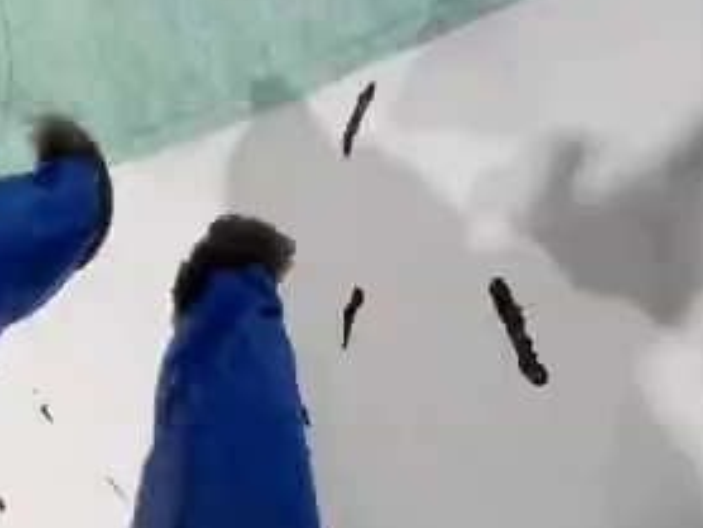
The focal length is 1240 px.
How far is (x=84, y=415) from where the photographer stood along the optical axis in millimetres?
215

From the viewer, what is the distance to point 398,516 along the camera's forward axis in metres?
0.187

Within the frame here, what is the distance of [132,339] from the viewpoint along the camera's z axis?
0.209m

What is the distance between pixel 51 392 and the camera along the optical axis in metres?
0.218

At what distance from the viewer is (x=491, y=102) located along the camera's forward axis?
17.8 cm
